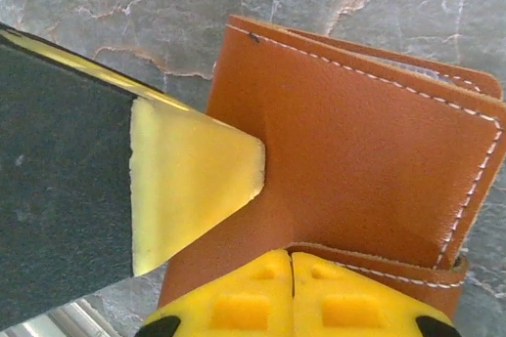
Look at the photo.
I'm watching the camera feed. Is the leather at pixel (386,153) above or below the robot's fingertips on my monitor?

above

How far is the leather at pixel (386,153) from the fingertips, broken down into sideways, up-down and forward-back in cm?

right 1.7, up 3.5, back 0.1

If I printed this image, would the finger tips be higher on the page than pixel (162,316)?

yes

